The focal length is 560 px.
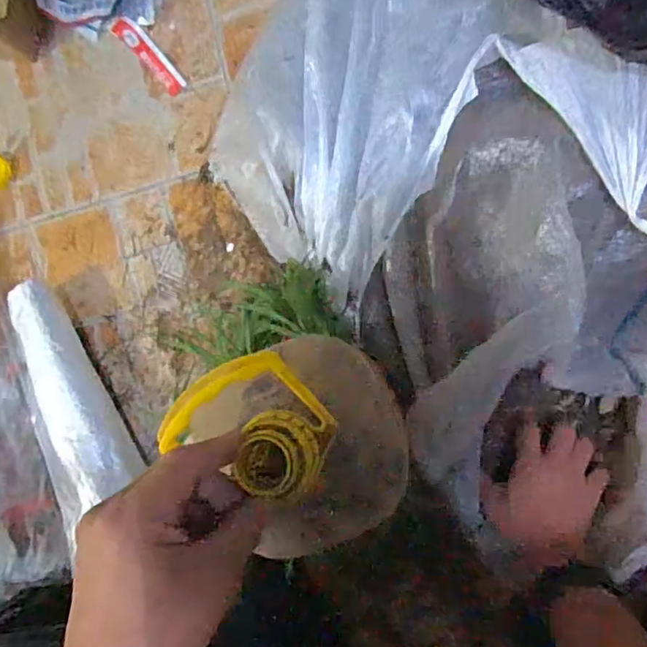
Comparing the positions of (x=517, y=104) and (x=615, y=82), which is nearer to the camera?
(x=615, y=82)

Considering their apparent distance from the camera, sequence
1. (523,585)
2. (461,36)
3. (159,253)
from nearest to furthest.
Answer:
(523,585), (461,36), (159,253)

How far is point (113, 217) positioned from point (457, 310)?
17.33 inches

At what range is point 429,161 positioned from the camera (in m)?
0.503

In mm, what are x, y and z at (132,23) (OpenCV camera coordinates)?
(-220, -350, 717)

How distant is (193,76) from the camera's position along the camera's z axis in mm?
705

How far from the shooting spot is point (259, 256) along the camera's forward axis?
2.269 ft

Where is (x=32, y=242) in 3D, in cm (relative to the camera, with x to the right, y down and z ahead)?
(-36.2, -9.8, 75.6)

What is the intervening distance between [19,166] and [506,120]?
23.40 inches

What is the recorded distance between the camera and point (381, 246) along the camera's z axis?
0.531m

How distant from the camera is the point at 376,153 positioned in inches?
20.19

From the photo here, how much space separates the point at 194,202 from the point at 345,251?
0.250 m

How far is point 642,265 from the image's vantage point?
50.4cm

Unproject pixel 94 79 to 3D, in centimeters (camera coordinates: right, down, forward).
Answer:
(-27.1, -29.1, 73.3)

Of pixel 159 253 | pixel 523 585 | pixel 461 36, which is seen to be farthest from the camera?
pixel 159 253

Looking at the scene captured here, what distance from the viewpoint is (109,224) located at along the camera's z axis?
0.727 m

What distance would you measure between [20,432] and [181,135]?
1.334 ft

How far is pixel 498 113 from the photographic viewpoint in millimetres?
505

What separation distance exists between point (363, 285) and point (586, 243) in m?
0.217

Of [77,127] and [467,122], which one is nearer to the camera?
[467,122]

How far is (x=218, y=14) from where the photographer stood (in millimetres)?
698

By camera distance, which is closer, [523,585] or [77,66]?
[523,585]

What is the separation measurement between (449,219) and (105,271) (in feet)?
1.423
